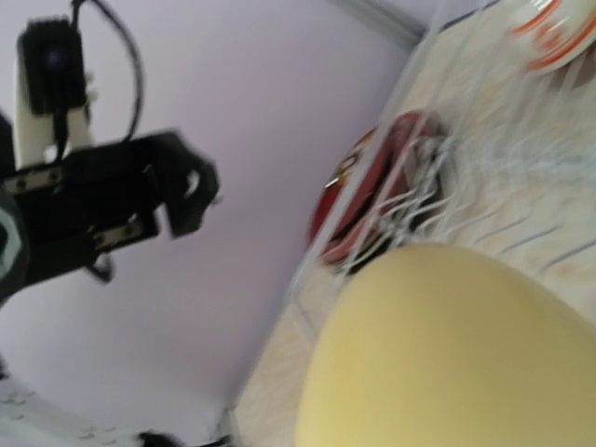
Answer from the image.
Prompt: How far away does the spot at pixel 518,32 sit from the point where this was shot? Roughly is fine.
Response: around 0.36 m

Prompt: Is the spot at pixel 163,395 at less than 0.44 m from the camera? (Y/N)
Response: N

Prompt: Given the spot at pixel 20,216 and the spot at pixel 130,220, return the one closer to the camera.
Response: the spot at pixel 20,216

Prompt: Depth check: is the spot at pixel 30,136 in front of the spot at pixel 190,407 from the camera's point of view? (Y/N)
Response: Y

Prompt: Depth reading at the spot at pixel 113,183? Roughly is fine.
Response: around 0.28 m

Prompt: Any idea how far the spot at pixel 163,395 is from the spot at pixel 20,216? Roughly is fine.
Response: around 0.68 m

